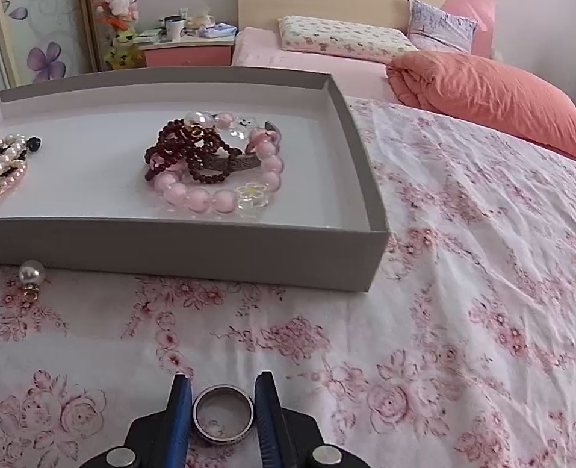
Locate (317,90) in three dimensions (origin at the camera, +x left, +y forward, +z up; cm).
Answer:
(-2.8, 30.0, 12.2)

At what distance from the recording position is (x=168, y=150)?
0.674 ft

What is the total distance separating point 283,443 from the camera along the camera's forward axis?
0.078 meters

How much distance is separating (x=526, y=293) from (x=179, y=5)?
2206 millimetres

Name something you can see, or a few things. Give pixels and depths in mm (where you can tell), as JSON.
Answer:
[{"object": "nightstand", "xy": [189, 50], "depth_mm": 1662}, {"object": "pearl earring", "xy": [30, 277], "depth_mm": 143}, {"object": "silver ring", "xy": [223, 415]}, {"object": "orange duvet", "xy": [490, 95], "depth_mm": 928}, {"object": "grey tray", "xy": [129, 255], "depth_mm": 145}]

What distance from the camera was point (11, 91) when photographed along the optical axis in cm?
27.7

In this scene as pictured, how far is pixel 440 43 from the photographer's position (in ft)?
5.716

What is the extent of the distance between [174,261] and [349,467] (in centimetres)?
10.8

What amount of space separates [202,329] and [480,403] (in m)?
0.119

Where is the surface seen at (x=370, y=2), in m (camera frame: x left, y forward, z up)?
(-0.507, 1.746, 1.292)

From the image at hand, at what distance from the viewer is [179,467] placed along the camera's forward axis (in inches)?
2.95

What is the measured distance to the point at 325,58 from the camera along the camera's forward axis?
4.884 ft

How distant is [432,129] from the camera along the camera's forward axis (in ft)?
1.053

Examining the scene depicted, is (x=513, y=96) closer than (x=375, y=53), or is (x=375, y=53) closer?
(x=513, y=96)

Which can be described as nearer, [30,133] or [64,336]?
[64,336]

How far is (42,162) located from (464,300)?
0.926 ft

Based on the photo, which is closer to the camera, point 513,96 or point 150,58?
point 513,96

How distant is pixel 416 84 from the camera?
3.744ft
